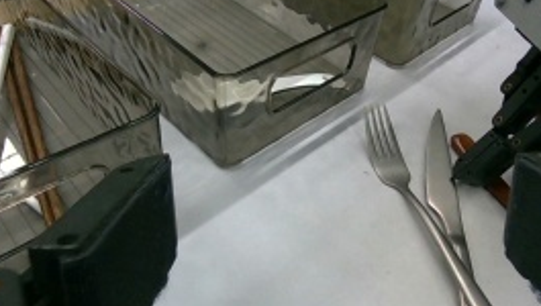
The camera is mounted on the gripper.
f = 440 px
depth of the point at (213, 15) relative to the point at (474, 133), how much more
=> 9.6 centimetres, approximately.
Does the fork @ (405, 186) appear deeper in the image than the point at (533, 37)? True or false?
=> True.
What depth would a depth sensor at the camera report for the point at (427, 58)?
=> Estimated at 40.5 centimetres.
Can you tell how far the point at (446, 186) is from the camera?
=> 29.1 centimetres, roughly.
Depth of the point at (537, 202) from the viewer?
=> The point at (537, 202) sits about 7.9 centimetres away.
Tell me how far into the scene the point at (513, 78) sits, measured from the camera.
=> Maybe 26.5 centimetres.
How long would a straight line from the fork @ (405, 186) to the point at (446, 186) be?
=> Estimated: 2.8 centimetres.
